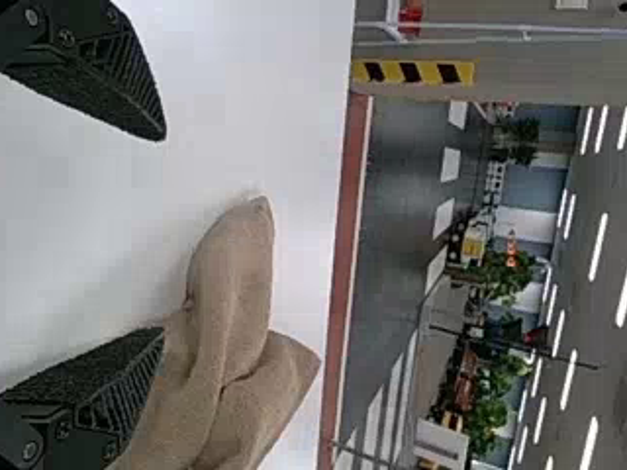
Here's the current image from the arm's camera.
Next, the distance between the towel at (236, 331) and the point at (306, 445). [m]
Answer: 0.49 m.
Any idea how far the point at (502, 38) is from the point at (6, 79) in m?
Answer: 2.05 m.
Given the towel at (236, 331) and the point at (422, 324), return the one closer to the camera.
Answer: The towel at (236, 331).
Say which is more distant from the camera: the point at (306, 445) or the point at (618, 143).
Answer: The point at (618, 143).
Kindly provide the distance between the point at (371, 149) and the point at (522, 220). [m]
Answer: 10.48 m.
